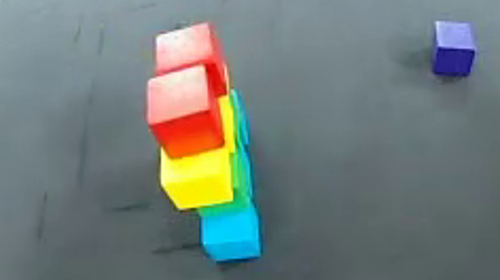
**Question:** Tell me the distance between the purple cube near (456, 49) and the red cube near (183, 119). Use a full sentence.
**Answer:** Measured in 3D, the distance from the purple cube near (456, 49) to the red cube near (183, 119) is 222 mm.

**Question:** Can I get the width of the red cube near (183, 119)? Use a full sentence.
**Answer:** The breadth of the red cube near (183, 119) is about 32 mm.

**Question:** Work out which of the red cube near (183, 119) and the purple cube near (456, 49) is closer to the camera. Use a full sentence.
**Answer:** The red cube near (183, 119) and the purple cube near (456, 49) differ in depth, and the closer of them is the red cube.

